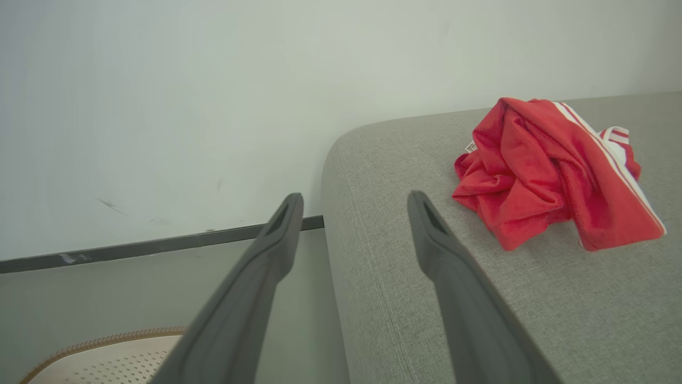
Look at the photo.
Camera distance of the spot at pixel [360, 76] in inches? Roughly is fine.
About 21 inches
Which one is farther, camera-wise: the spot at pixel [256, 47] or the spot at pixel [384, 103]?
The spot at pixel [384, 103]
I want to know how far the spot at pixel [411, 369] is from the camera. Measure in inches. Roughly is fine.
About 8 inches
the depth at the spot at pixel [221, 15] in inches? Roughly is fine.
About 17 inches
